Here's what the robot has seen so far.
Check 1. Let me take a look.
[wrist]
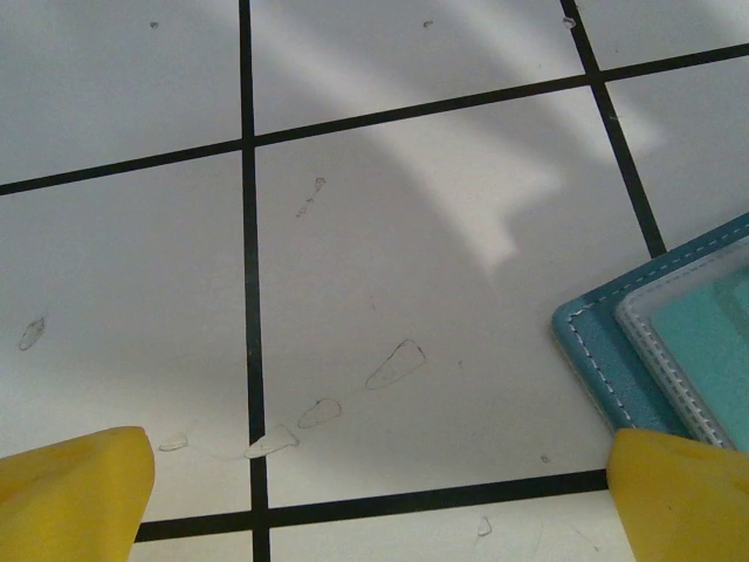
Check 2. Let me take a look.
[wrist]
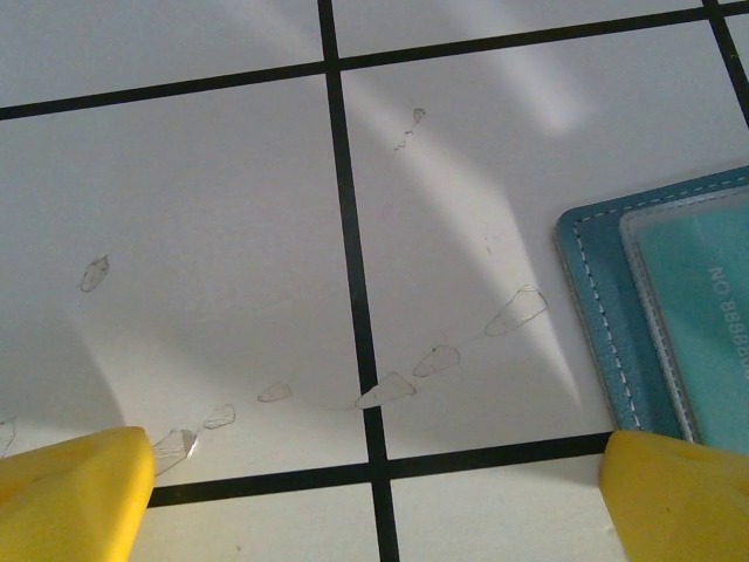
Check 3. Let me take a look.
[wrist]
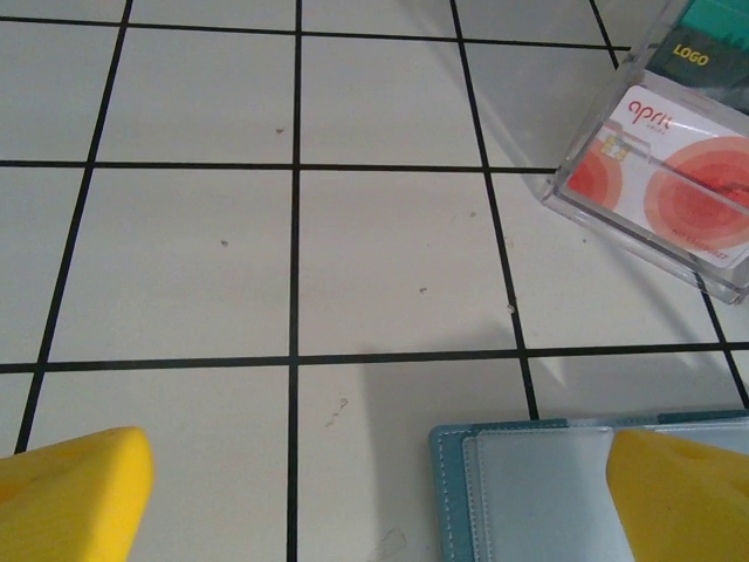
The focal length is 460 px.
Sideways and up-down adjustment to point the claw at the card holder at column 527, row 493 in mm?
right: 58 / down: 80

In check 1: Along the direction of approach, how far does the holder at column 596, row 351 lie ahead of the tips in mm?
14

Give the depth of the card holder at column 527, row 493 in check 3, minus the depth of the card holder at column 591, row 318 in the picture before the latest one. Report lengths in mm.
78

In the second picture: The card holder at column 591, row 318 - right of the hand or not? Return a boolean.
True

